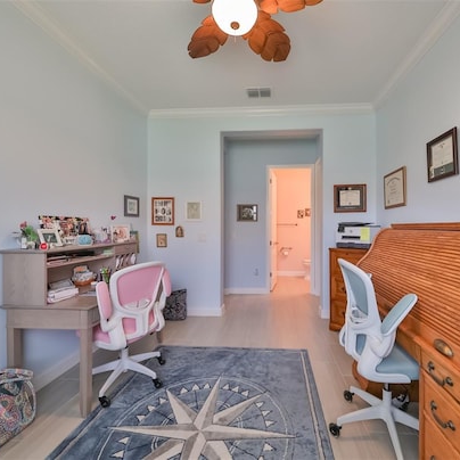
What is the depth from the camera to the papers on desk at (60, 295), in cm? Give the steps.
Opposite edges: (46, 297), (78, 291)
Real span parallel to the image plane ≈ 23.2 cm
Span in the image = √((78 - 46)² + (297 - 291)²) = 33 px
Focal length ≈ 240 px
Distance from the camera = focal length · real span / span in the image = 240 · 23.2 / 33 = 168.7 cm
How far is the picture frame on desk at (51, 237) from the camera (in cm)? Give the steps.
Opposite edges: (37, 229), (63, 245)
Real span parallel to the image plane ≈ 22.5 cm
Span in the image = √((63 - 37)² + (245 - 229)²) = 31 px
Distance from the camera = focal length · real span / span in the image = 240 · 22.5 / 31 = 174.2 cm
